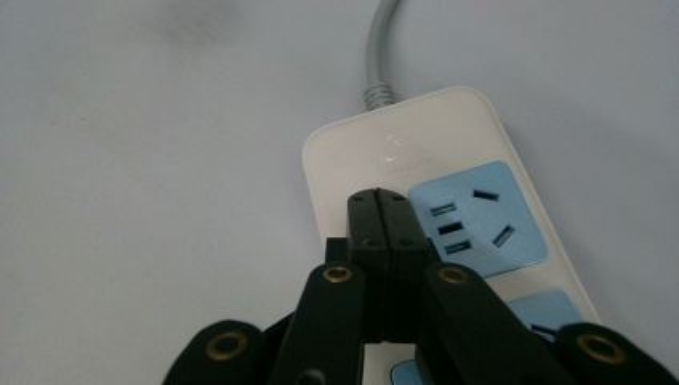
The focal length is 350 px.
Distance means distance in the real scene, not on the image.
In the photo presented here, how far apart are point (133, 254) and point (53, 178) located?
0.218 ft

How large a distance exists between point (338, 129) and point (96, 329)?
130mm

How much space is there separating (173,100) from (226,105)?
3.0 centimetres

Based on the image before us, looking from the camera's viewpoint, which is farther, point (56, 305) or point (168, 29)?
point (168, 29)

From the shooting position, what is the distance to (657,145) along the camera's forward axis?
0.136m

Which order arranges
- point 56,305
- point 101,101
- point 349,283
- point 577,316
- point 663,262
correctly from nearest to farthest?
point 349,283, point 577,316, point 663,262, point 56,305, point 101,101

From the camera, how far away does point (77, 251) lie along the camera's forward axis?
158 mm

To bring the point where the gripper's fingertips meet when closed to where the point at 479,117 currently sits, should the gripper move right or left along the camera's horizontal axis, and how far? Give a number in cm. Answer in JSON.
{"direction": "right", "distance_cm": 4.0}

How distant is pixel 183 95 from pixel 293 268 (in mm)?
109

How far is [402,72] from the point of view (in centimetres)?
16.4

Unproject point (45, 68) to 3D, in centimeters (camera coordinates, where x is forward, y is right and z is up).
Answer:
(20.1, -17.1, 7.2)

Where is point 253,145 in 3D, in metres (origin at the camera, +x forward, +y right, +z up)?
(0.162, -0.040, 0.022)

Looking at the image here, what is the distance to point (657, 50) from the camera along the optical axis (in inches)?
5.81

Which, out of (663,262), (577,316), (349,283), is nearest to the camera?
(349,283)

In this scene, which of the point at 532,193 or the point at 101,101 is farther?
the point at 101,101

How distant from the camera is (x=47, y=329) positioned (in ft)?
0.484

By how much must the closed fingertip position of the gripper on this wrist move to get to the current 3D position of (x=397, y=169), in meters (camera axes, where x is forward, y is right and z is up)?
(0.005, 0.011, 0.014)

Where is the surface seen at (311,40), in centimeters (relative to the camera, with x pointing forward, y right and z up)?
(17.8, -1.4, 7.7)

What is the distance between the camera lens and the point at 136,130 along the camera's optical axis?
0.175m

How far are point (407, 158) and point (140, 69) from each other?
6.29 inches

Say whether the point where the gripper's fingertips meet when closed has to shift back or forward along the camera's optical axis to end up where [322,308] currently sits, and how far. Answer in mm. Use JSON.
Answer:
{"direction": "back", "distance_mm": 54}

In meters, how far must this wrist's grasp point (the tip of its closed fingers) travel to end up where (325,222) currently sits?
0.014

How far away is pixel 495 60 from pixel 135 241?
18.3 centimetres

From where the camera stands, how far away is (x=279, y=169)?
0.510 ft

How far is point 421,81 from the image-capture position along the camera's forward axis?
0.161 metres

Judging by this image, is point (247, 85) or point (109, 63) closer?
point (247, 85)

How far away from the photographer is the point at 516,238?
0.343 feet
